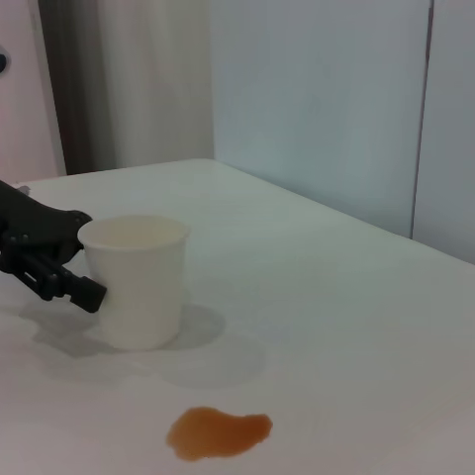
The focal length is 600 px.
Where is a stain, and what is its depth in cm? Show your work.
Pixel: (219, 431)
Edges: (167, 433), (269, 433)
Span in pixels = 269 - 167 = 102 px
True span ≈ 5.8 cm
Depth = focal length · true span / span in pixels = 600 · 5.8 / 102 = 34.1 cm
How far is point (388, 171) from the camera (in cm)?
67.2
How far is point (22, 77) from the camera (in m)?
1.65
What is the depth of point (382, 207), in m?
0.69
